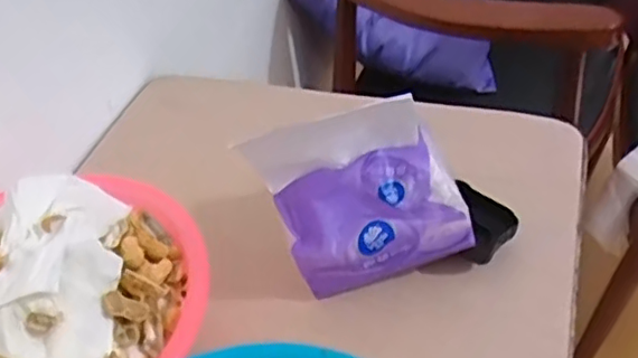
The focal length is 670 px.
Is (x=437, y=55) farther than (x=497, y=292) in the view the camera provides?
Yes

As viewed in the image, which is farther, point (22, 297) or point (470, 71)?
point (470, 71)

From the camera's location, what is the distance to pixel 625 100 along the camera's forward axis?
1176 mm

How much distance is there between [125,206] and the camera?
1.552 feet

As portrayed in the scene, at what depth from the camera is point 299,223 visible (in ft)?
1.537

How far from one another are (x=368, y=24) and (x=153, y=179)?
617mm

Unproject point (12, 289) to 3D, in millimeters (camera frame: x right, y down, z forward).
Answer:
(-177, 64, 385)

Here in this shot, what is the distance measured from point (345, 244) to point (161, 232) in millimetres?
129

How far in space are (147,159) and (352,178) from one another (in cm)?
24.7

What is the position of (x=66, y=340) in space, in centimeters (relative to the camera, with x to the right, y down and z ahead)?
(-14.4, 9.3, 38.2)

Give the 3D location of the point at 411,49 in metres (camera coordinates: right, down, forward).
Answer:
(0.158, -0.222, 1.144)

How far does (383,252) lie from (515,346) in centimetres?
11.1

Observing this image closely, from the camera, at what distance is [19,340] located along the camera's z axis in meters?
0.375

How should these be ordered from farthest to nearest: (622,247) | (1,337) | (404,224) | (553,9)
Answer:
(622,247)
(553,9)
(404,224)
(1,337)

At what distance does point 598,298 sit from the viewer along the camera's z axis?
1100 millimetres

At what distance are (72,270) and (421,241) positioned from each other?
0.746 feet

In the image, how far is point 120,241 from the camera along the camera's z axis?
1.446 ft

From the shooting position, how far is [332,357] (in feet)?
1.128

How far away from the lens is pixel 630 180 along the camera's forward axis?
3.292 feet

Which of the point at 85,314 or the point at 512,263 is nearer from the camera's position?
the point at 85,314

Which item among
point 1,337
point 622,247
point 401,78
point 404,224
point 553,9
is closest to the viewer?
point 1,337

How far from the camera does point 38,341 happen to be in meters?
0.377

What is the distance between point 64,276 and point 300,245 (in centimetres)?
15.3
